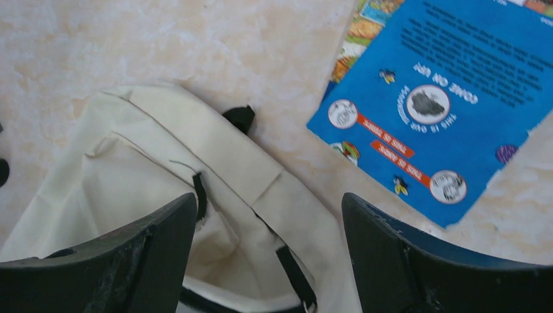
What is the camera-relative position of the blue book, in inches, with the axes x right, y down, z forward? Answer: 4.5, -1.3, 8.2
